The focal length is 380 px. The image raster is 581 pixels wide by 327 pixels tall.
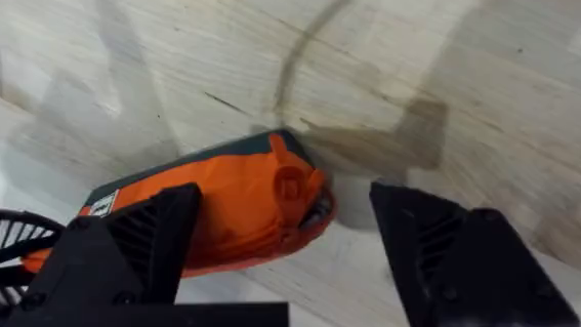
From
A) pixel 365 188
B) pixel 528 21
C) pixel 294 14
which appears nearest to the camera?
pixel 528 21

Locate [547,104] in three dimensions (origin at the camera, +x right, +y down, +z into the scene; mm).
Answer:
(137, -32, 203)

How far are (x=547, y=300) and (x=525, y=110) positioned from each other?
13.4cm

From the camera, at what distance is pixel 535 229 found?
0.226 meters

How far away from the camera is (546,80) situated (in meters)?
0.199

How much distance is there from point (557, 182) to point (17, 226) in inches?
13.44

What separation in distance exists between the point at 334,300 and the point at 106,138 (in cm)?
22.9

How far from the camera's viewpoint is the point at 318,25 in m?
0.227

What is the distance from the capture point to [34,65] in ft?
1.019

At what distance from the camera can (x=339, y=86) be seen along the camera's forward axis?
23.5cm

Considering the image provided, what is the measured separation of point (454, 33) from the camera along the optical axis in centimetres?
20.6

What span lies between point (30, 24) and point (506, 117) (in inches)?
13.86

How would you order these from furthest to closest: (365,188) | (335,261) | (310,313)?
(310,313) → (335,261) → (365,188)

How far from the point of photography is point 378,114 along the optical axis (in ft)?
0.765

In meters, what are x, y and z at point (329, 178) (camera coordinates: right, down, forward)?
(0.027, 0.011, 0.259)

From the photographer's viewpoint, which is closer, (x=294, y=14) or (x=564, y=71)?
(x=564, y=71)

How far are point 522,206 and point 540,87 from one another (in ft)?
0.229

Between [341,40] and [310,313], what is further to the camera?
[310,313]

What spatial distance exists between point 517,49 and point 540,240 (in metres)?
0.114

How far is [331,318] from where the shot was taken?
0.299m

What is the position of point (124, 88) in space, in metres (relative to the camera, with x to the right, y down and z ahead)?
(-0.129, -0.058, 0.289)

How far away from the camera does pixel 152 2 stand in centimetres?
25.7

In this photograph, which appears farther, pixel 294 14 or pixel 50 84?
pixel 50 84
